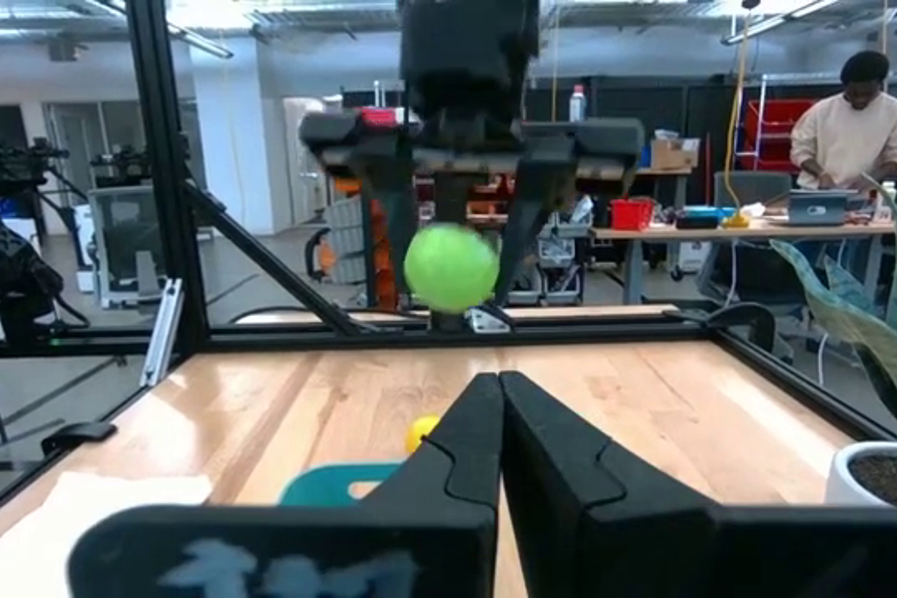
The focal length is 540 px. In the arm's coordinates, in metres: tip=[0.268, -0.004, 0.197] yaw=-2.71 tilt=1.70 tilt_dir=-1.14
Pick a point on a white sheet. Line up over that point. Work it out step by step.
White sheet: pixel (19, 570)
Spot straight below the gripper: below the image
Gap right in the image ≈ -0.281 m
Gap up in the image ≈ 0.183 m
Image right, in the arm's axes = (cos(yaw), sin(yaw)) = (cos(-2.71), sin(-2.71)) = (-0.908, -0.418)
Image up, in the arm's axes = (-sin(yaw), cos(yaw)) = (0.418, -0.908)
Move = gap right * image right + gap up * image up = -0.281 * (-0.908, -0.418) + 0.183 * (0.418, -0.908) = (0.332, -0.049) m
Goal = tip + move = (0.268, -0.004) + (0.332, -0.049) = (0.600, -0.053) m
Distance to move = sqrt(0.332^2 + (-0.049)^2) = 0.336 m
Lined up before the move (within 0.02 m)? 0.336 >= 0.02, so no
